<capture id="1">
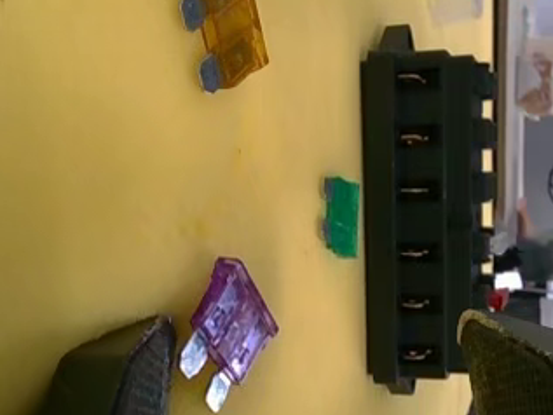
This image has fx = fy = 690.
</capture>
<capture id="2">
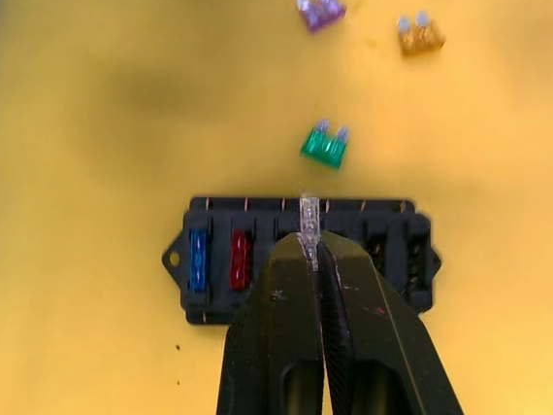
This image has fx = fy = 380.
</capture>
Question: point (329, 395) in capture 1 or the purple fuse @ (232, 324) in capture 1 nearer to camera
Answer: The purple fuse @ (232, 324) in capture 1.

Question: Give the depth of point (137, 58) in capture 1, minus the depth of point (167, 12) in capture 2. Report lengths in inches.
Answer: -2.9in.

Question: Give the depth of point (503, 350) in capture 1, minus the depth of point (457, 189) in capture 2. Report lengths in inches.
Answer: -3.3in.

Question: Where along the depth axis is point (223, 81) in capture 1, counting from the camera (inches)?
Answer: 4.4in.

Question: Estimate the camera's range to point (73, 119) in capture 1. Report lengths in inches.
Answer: 3.2in.

